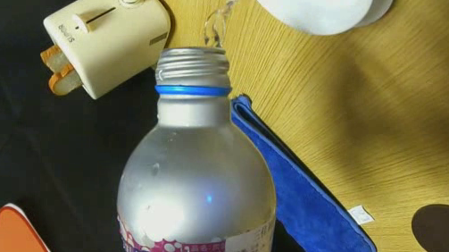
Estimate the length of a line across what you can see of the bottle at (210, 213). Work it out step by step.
Actual span ≈ 5.6 cm
Opposite edges: (117, 213), (275, 213)
Apparent span = 275 − 117 = 158 px
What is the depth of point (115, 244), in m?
0.452
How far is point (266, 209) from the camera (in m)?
0.096
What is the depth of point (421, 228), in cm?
21.8
